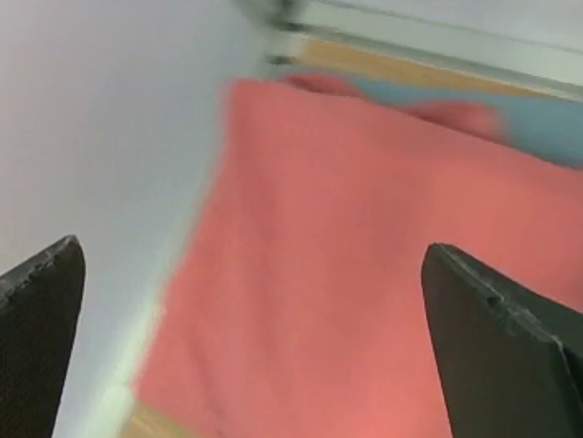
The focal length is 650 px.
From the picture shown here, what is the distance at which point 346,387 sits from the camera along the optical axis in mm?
360

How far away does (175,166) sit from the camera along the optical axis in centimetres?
49.6

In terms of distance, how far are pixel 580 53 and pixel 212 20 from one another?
0.832 feet

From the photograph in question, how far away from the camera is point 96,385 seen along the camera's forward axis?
48.3 centimetres

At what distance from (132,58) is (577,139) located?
0.281 meters

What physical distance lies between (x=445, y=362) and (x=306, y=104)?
0.272 meters

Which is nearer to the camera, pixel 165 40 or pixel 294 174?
pixel 294 174

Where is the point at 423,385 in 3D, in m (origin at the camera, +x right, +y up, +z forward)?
(0.069, -0.087, 0.348)

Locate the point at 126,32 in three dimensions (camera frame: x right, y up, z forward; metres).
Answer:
(-0.108, 0.123, 0.416)

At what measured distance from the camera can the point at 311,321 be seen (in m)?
0.374

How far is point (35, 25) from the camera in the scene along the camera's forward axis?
1.188ft

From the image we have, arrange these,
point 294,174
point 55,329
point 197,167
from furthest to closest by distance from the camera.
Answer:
point 197,167 > point 294,174 > point 55,329

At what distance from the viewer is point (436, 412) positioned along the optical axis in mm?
345

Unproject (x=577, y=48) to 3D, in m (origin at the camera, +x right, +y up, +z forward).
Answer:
(0.175, 0.105, 0.395)

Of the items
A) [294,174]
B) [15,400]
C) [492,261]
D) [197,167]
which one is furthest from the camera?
[197,167]

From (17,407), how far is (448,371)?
83mm

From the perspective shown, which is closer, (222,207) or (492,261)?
(492,261)

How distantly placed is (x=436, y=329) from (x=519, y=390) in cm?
4.4

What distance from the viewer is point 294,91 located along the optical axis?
0.396 m

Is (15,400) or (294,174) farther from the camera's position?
(294,174)

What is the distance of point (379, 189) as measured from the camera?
0.375 m

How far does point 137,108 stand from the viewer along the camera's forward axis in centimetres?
44.7
